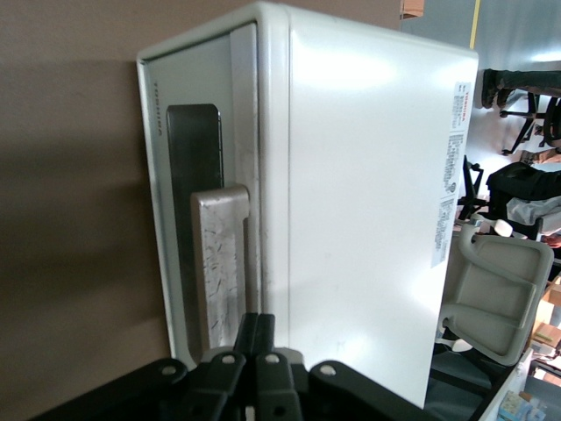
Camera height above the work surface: 33 centimeters.
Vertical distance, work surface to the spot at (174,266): 5 centimeters.
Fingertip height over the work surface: 22 centimeters.
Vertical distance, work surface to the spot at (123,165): 0 centimeters.
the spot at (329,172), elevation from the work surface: 21 centimeters.
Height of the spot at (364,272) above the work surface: 21 centimeters.
